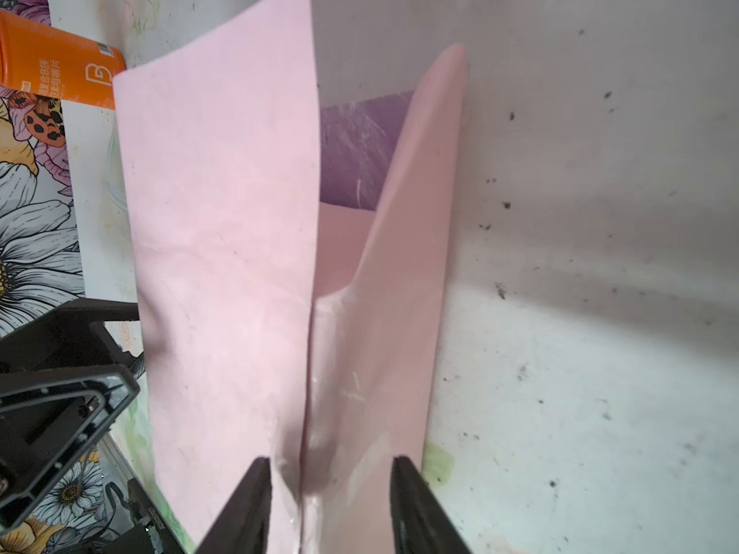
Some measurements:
1. ok so point (x=530, y=420) and the folded paper at (x=221, y=234), which one is further away from the camera in this shot
Format: JSON
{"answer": "point (x=530, y=420)"}
2. Check the photo: how much farther is point (x=584, y=347) than point (x=229, y=85) in cm? Format: JSON
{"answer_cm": 4.5}
3. Please tell me the depth of point (x=266, y=364) as seen from the camera. Answer in cm. Format: JSON
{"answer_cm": 8.9}
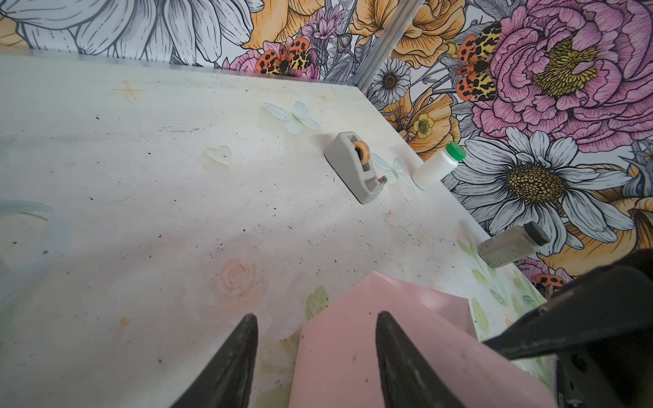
4. ok so point (x=447, y=114) and point (x=237, y=321), which one is further away from the camera in this shot
Format: JSON
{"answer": "point (x=447, y=114)"}
5. Check the photo: how much farther is point (x=396, y=69) than point (x=195, y=292) in cm? Format: JSON
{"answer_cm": 48.2}
6. Please tell me the depth of point (x=191, y=247) as seen from the camera. Answer in cm. Format: JSON
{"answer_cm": 22.7}
